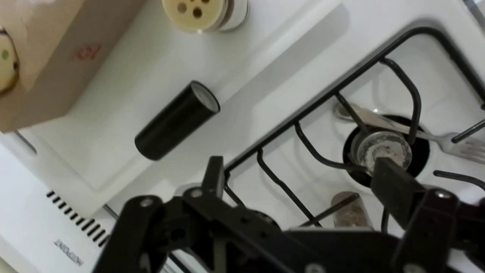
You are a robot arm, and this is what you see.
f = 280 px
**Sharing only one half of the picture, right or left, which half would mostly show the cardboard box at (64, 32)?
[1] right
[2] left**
[2]

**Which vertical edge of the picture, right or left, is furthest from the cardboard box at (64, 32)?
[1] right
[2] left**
[1]

